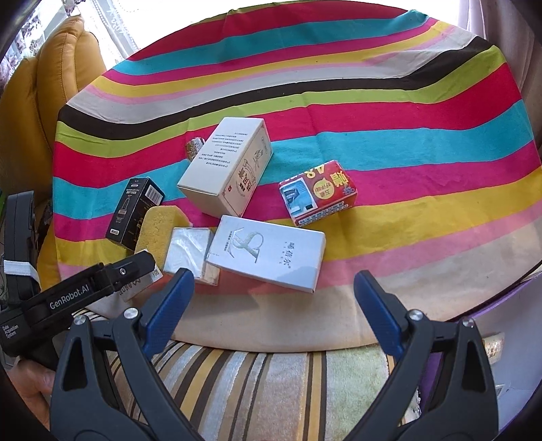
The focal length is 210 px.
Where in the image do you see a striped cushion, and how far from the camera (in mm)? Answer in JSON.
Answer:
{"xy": [271, 383], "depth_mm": 113}

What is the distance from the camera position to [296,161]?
223mm

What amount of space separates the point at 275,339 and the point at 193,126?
0.319 m

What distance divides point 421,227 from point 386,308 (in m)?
0.132

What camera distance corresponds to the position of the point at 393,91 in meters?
0.257

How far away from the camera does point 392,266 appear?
15.5cm

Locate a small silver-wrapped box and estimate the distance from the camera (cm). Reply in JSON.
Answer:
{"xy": [188, 252], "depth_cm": 16.3}

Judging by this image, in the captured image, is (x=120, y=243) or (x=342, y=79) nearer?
(x=120, y=243)

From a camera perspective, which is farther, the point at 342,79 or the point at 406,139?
the point at 342,79

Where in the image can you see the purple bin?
(502, 326)

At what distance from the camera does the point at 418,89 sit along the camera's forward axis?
0.246 metres

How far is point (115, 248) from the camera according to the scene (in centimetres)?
22.7

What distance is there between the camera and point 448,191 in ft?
0.553

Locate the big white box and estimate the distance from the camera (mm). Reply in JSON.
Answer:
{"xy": [225, 169], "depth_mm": 169}

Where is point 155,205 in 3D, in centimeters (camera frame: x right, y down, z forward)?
(-14.0, -1.7, 22.7)

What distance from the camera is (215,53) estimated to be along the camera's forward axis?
14.77 inches

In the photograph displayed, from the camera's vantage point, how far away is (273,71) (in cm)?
34.3

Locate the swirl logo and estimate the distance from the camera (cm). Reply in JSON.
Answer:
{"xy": [247, 242], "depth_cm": 15.4}

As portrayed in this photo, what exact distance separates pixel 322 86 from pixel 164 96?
0.340m

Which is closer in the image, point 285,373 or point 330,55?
point 285,373

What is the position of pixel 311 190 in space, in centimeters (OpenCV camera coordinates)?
(3.3, -2.4, 16.9)

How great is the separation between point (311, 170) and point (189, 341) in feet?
0.634
